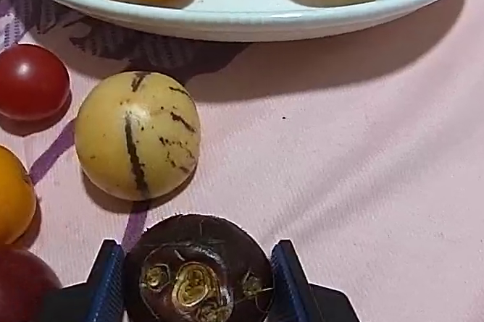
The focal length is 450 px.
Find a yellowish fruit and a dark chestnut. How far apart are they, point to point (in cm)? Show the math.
Yellowish fruit: pixel (138, 126), depth ≈ 12.3 cm
Dark chestnut: pixel (198, 282), depth ≈ 10.6 cm
Gap in the image plane ≈ 4.2 cm
Depth gap = 12.3 − 10.6 = 1.7 cm
Distance = √(gap in the image plane² + depth gap²) = √(4.2² + 1.7²) = 4.5 cm
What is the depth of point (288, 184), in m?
0.140
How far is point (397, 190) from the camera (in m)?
0.134
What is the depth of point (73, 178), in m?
0.149
